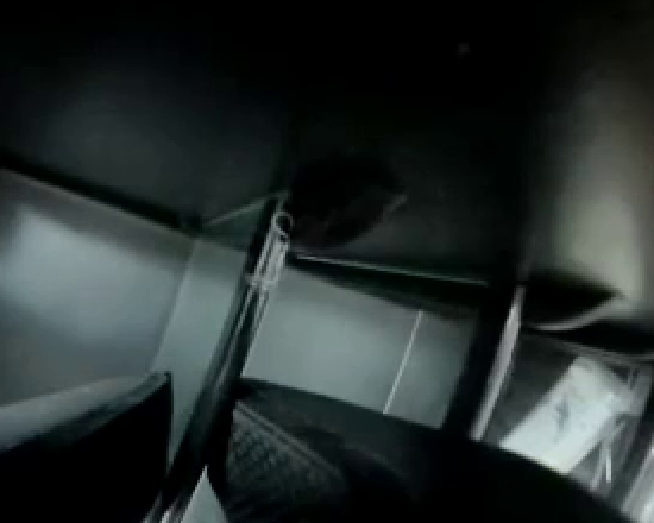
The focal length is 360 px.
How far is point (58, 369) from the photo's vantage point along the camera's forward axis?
0.252m

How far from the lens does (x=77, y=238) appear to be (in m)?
0.249

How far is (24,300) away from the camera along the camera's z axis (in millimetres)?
234

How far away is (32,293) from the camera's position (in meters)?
0.237

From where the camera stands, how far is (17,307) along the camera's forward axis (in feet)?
0.761

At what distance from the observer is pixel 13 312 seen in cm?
23.1

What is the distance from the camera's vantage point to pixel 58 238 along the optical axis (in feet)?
0.794

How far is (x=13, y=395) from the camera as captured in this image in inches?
9.38
